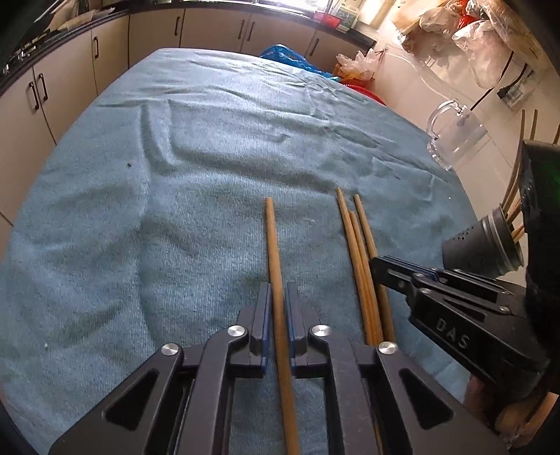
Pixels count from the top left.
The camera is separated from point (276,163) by 0.178 meters.
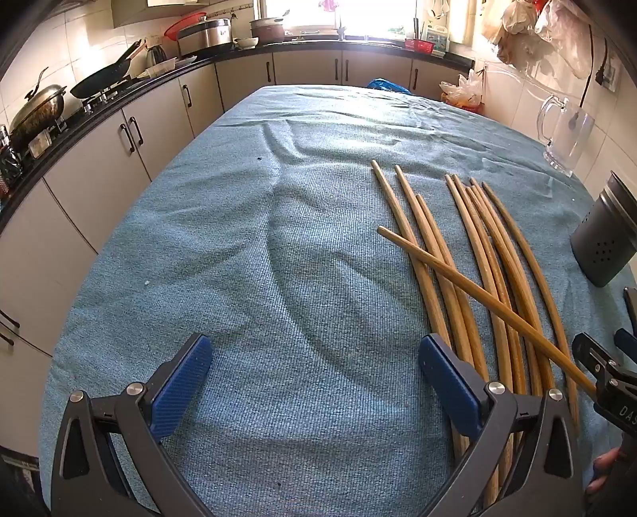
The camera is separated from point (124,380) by 0.091 meters.
